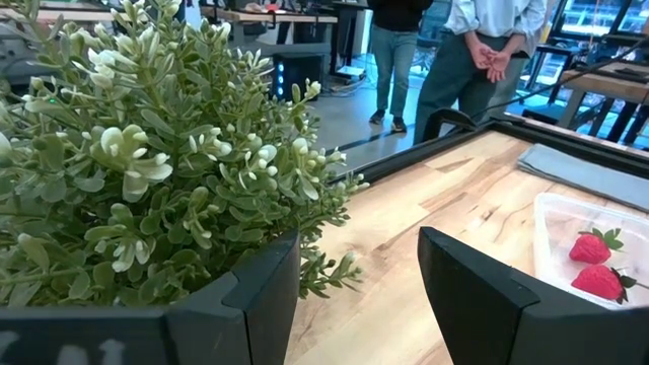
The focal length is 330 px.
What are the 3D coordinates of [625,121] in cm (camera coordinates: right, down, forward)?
(238.1, -51.9, 260.0)

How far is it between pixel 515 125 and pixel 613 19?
321.2 cm

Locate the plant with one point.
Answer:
(153, 152)

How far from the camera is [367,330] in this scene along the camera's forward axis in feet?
0.867

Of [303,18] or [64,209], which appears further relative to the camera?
[303,18]

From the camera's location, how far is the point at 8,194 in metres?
0.094

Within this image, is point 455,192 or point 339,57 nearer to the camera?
point 455,192

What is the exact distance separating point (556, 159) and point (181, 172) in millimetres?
677

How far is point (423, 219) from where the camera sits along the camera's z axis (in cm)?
40.8

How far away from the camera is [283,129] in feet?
0.562

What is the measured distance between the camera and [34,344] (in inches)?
1.43

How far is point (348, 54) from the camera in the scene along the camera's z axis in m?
4.006

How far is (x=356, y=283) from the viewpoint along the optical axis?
1.007ft

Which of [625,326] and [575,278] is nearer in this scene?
[625,326]

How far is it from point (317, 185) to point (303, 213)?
51 millimetres

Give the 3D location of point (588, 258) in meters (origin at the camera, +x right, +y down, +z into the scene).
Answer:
(0.279, 0.077, 0.348)

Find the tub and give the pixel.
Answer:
(548, 243)

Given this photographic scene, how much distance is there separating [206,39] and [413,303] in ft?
0.852

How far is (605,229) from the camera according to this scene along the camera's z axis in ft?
1.202
